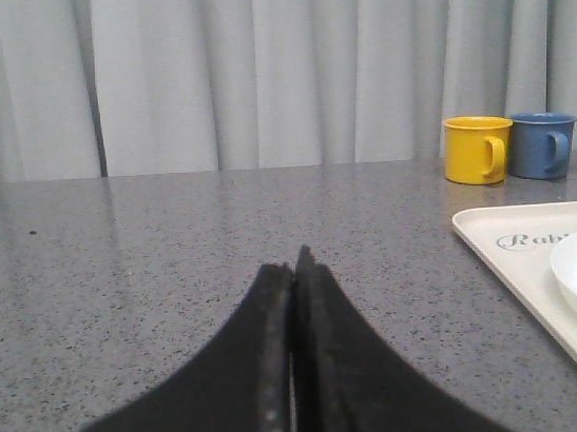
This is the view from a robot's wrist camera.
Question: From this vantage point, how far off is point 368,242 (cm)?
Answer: Around 45 centimetres

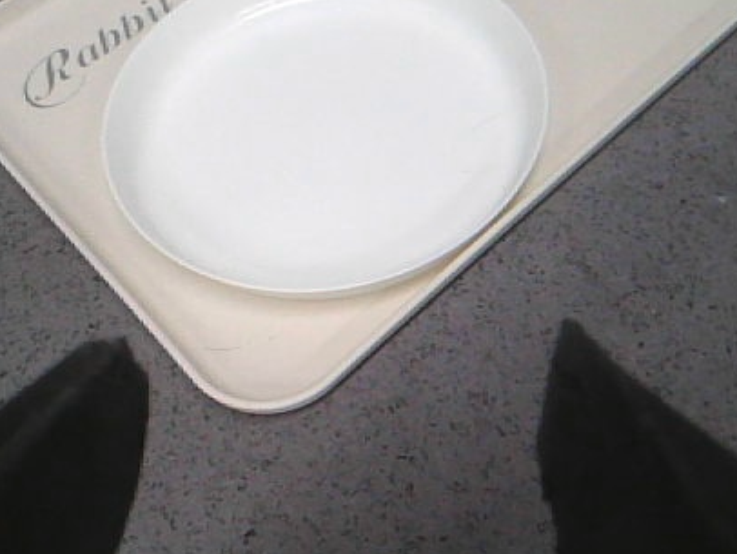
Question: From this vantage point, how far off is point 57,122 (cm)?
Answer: Around 40 centimetres

